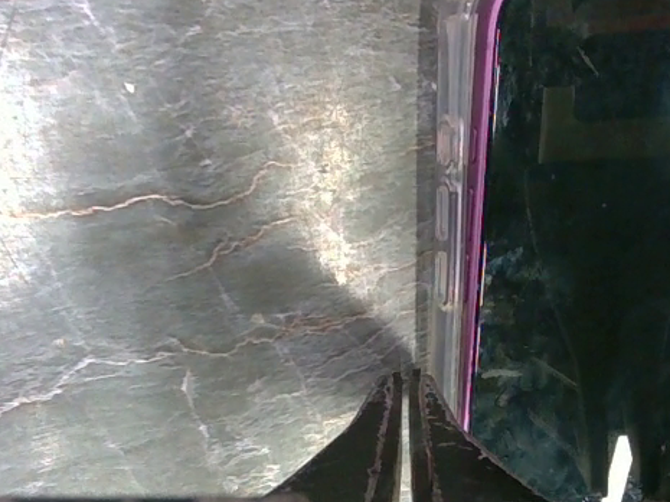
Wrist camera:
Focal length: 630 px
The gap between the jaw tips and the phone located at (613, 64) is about 84 millimetres.
